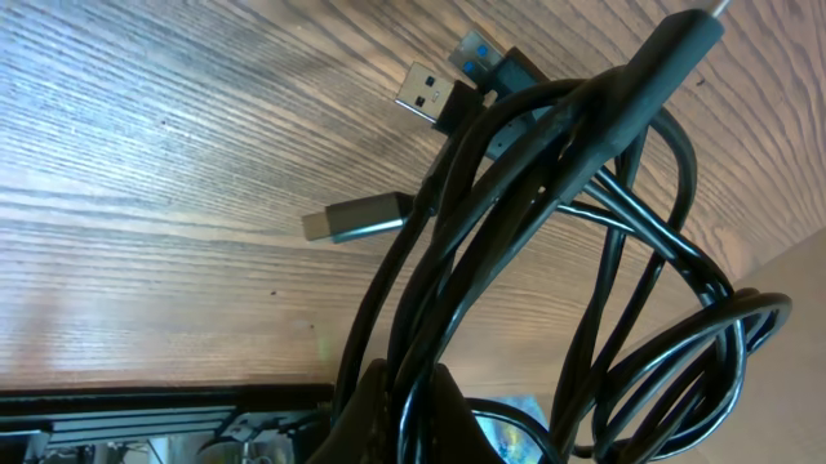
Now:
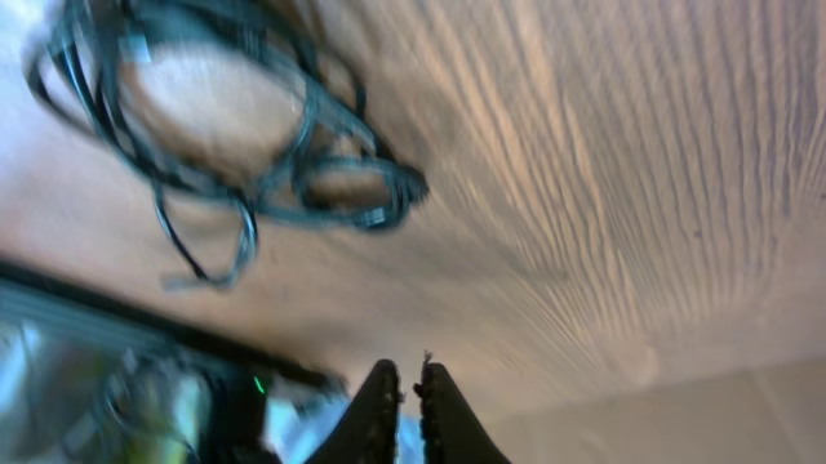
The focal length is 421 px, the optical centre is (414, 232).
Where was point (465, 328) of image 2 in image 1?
[508, 287]
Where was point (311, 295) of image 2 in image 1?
[336, 316]
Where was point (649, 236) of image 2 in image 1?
hidden
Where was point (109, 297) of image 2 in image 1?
[157, 390]
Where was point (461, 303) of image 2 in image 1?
hidden
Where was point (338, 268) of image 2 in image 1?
[343, 280]
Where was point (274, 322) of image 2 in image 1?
[319, 356]
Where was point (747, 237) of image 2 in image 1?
[765, 60]
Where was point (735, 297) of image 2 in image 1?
[790, 134]
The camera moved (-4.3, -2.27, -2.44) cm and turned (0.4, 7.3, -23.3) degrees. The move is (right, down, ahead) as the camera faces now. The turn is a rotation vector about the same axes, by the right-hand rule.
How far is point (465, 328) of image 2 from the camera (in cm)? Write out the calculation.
In image 1: (508, 287)
Lens distortion: small
Corrected for the turn = (508, 287) rotated by (-0.4, -7.3, 23.3) degrees = (425, 311)
Disparity in x = 425 − 465 = -40 px
Pixels from centre = 425 − 414 = 11 px
Depth = (focal length × move right − pixels from centre × move ahead) ÷ disparity = (421 × (-4.3) − 11 × (-2.44)) ÷ (-40) = (-1810.3 − (-26.84)) ÷ (-40) = -1783.46 ÷ (-40) = 44.6 cm
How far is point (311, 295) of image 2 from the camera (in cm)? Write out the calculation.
In image 1: (336, 316)
Lens distortion: small
Corrected for the turn = (336, 316) rotated by (-0.4, -7.3, 23.3) degrees = (251, 272)
Disparity in x = 251 − 311 = -60 px
Pixels from centre = 251 − 414 = -163 px
Depth = (focal length × move right − pixels from centre × move ahead) ÷ disparity = (421 × (-4.3) − (-163) × (-2.44)) ÷ (-60) = (-1810.3 − 397.72) ÷ (-60) = -2208.02 ÷ (-60) = 36.8 cm
